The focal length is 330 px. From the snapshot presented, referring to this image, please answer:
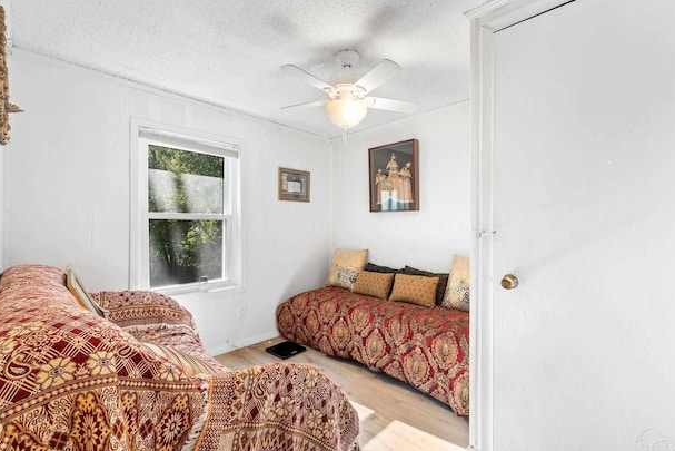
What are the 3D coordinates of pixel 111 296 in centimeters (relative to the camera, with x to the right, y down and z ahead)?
(-143, 45, 213)

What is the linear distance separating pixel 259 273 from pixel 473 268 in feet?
7.47

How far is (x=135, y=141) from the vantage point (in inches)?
102

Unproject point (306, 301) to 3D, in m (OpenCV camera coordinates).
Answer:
(-0.31, 0.77, 3.35)

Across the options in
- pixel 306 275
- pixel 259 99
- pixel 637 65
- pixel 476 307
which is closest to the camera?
pixel 637 65

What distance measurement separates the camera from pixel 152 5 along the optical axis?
1.68 meters

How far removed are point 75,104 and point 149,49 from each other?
0.73 meters

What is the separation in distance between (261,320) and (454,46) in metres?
2.90

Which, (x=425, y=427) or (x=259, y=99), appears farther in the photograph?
(x=259, y=99)

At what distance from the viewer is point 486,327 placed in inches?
63.2

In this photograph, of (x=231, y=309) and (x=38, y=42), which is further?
(x=231, y=309)

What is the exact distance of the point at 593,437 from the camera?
129 cm

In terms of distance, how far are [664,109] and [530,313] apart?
90cm

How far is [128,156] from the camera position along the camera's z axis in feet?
8.39

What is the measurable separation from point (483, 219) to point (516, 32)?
86 centimetres

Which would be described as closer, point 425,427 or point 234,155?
point 425,427

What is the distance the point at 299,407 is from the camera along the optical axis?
0.97 metres

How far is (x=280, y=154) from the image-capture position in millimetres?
3562

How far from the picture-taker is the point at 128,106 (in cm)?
256

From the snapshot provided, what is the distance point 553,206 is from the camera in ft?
4.60

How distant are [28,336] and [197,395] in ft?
1.14

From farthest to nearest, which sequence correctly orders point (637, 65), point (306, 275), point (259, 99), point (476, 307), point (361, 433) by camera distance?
1. point (306, 275)
2. point (259, 99)
3. point (361, 433)
4. point (476, 307)
5. point (637, 65)

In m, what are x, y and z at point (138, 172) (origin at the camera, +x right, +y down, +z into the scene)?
(-1.56, -0.42, 2.63)
